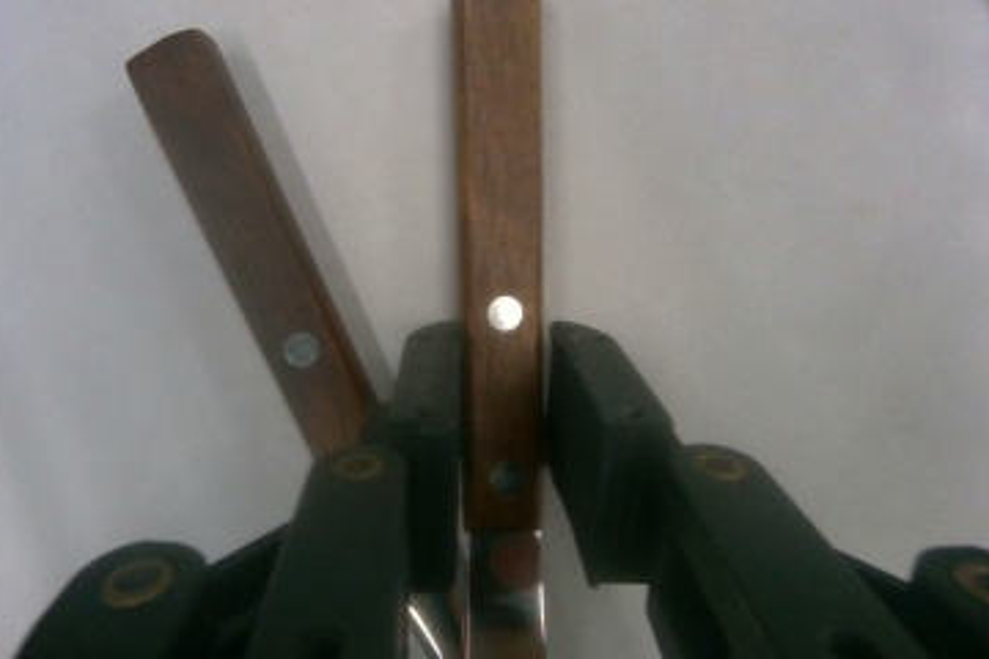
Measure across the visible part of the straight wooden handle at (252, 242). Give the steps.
Physical span ~ 1.5 cm
Endpoints: (219, 259), (296, 222)
Apparent span = sqrt((296 - 219)**2 + (259 - 222)**2) = 85 px
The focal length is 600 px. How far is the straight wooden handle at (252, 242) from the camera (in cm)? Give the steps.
Distance = focal length * physical span / apparent span = 600 * 1.5 / 85 = 10.6 cm
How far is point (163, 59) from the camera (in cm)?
10.5
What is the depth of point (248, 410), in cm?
11.3
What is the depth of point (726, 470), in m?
0.068
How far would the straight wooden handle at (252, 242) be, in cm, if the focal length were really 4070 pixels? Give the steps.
Distance = focal length * physical span / apparent span = 4070 * 1.5 / 85 = 71.8 cm
